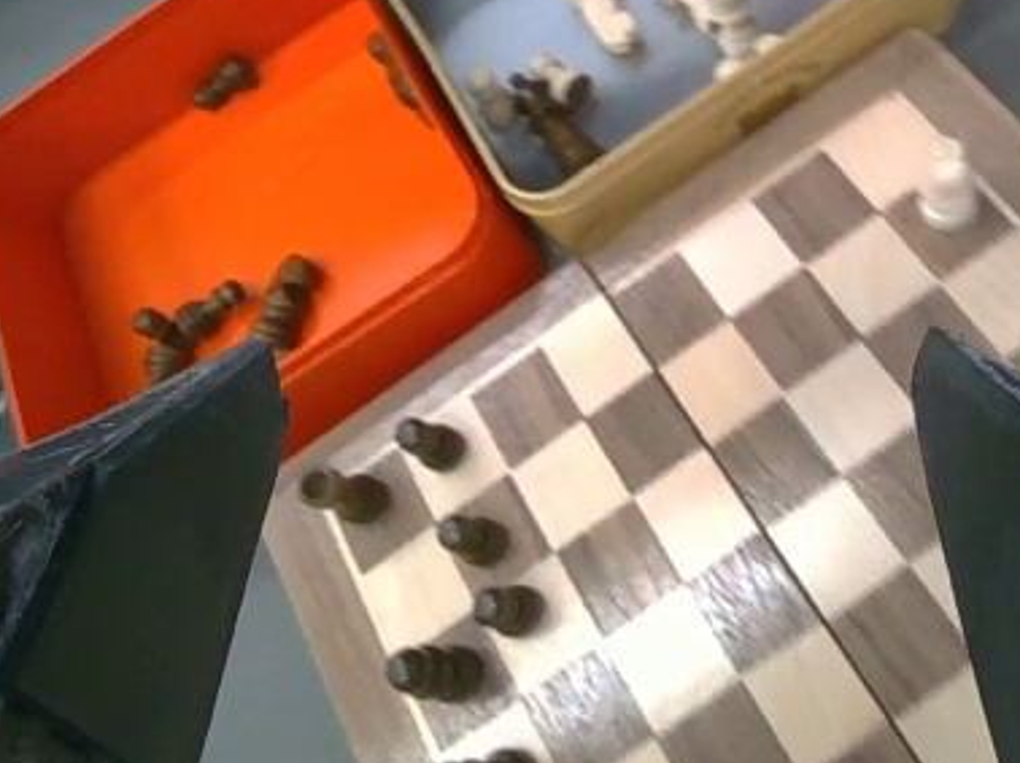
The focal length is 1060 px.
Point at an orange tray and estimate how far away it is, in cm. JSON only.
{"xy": [114, 198], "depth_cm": 47.2}
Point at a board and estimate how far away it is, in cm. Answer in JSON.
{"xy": [743, 688], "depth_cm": 29.8}
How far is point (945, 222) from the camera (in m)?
0.332
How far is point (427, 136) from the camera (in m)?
0.436
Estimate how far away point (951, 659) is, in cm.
28.6
